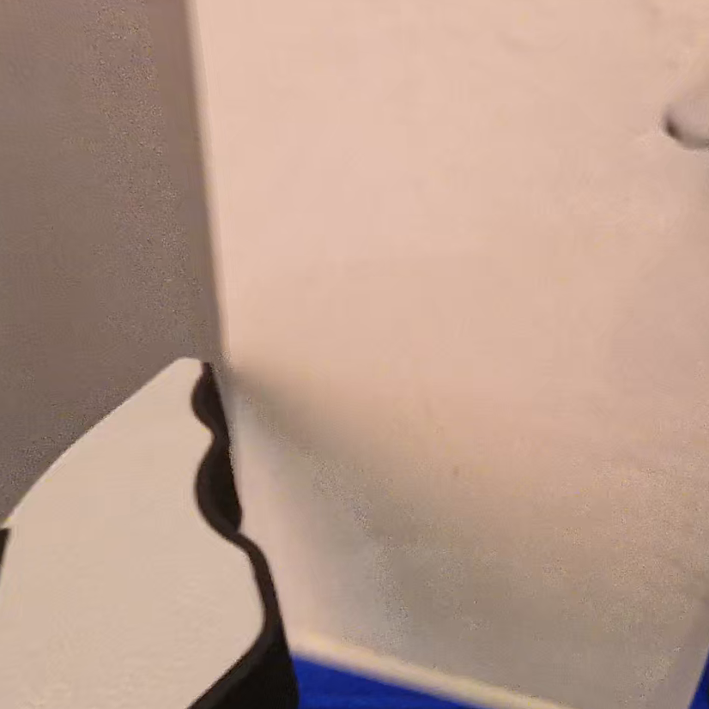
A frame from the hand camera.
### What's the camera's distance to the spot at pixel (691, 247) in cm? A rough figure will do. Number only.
9

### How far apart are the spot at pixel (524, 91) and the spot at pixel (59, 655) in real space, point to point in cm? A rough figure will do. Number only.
9

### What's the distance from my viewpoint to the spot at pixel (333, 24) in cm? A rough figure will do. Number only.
10

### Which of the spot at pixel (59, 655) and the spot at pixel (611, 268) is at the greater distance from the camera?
spot at pixel (611, 268)

